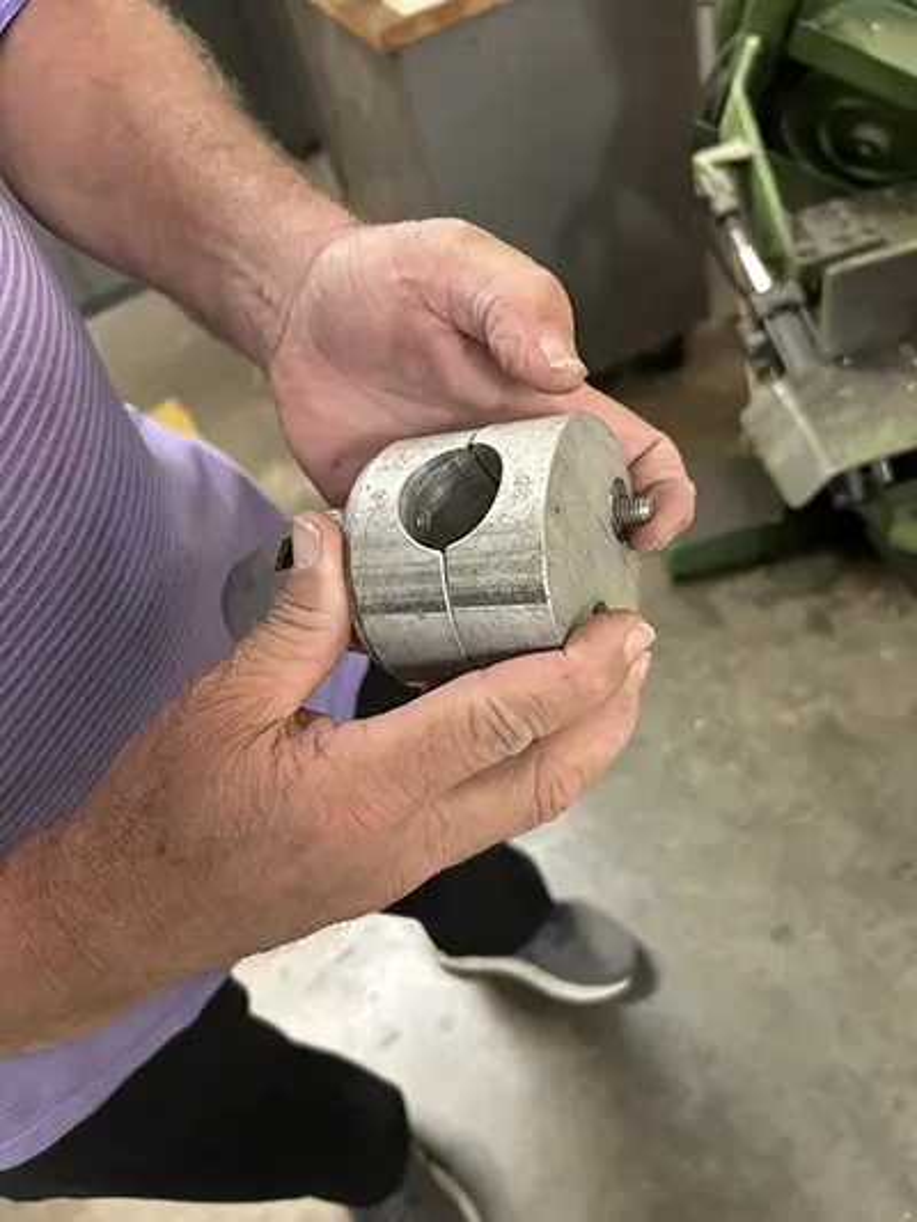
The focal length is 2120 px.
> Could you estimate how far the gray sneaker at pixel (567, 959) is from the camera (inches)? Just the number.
72
